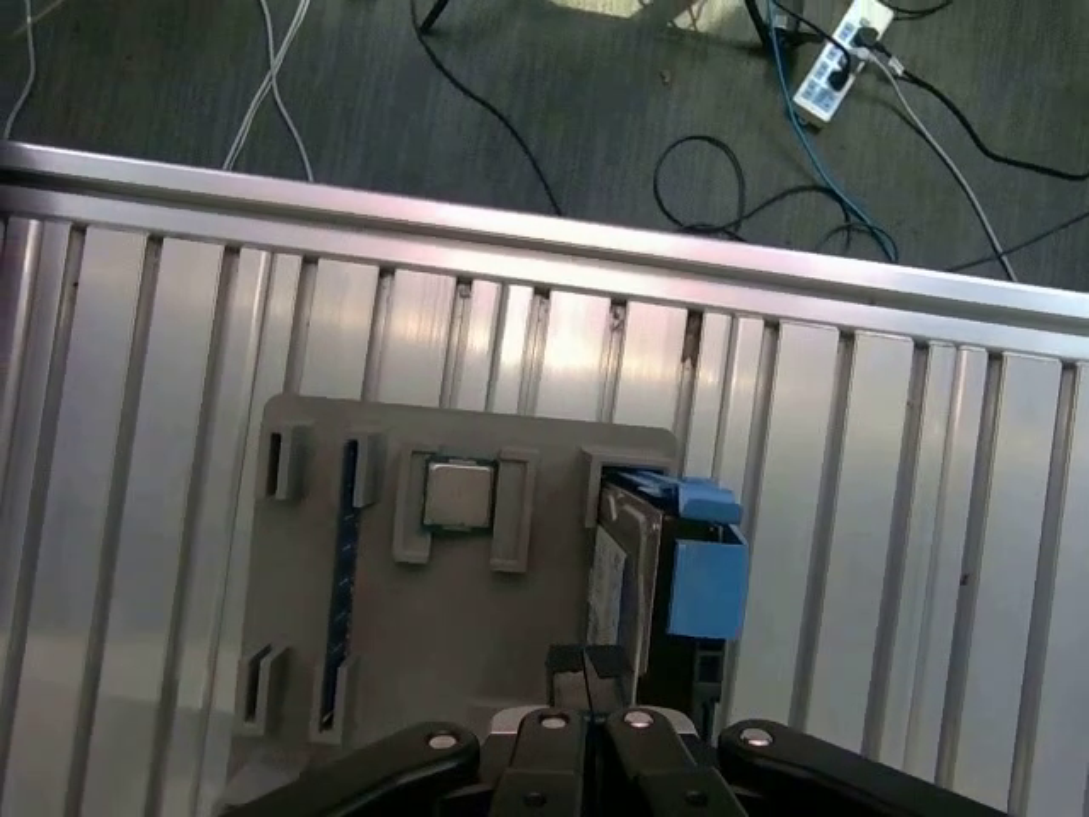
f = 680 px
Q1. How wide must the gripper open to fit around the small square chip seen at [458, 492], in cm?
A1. The width of the small square chip seen at [458, 492] is 3.1 centimetres.

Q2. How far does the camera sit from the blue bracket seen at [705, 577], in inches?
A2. In camera coordinates, the blue bracket seen at [705, 577] has a depth of 7.3 inches.

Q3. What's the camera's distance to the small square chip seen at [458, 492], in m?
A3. The estimated depth of the small square chip seen at [458, 492] from the camera is 0.326 metres.

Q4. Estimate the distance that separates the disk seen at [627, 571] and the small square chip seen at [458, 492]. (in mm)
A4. The distance separating the disk seen at [627, 571] and the small square chip seen at [458, 492] is roughly 122 millimetres.

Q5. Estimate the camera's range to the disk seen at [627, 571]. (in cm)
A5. The estimated depth of the disk seen at [627, 571] from the camera is 22.6 centimetres.

